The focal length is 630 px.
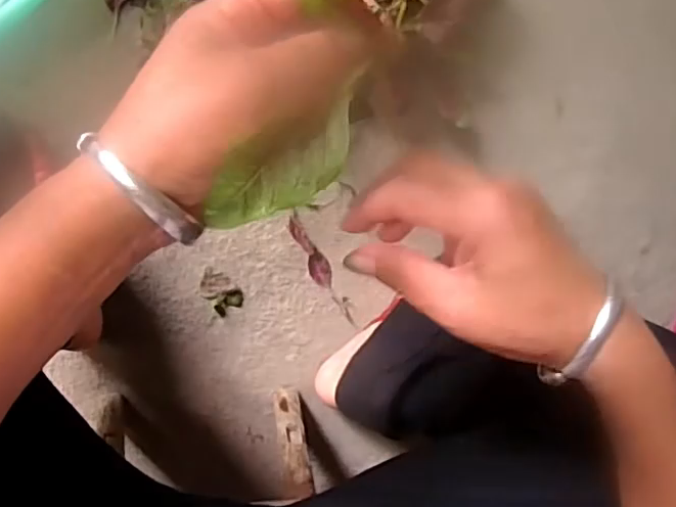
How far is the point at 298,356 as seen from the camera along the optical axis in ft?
2.261

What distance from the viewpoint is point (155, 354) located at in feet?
2.145

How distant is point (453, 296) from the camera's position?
0.840 ft

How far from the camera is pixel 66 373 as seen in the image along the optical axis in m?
0.629

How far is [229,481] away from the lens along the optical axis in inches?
27.60

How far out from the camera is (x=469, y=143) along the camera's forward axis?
0.684m

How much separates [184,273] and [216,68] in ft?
1.505

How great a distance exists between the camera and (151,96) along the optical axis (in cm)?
20.1

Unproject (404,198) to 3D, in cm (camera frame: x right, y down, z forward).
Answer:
(2.8, -2.3, 26.4)

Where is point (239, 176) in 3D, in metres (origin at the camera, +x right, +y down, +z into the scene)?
(-0.034, -0.027, 0.213)

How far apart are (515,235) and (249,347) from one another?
0.476 metres

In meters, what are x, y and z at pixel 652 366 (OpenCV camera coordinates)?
(0.139, 0.047, 0.250)

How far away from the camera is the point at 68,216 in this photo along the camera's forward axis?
0.195 metres

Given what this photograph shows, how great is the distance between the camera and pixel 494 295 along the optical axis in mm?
248
